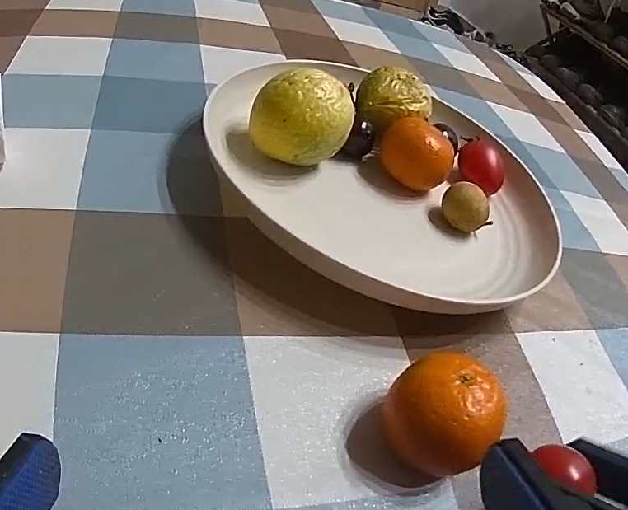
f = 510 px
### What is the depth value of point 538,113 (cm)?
48.0 centimeters

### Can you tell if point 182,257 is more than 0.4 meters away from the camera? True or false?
false

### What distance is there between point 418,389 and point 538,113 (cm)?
43.0 centimeters

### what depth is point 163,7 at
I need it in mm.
396 millimeters

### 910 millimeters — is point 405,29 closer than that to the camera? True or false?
true

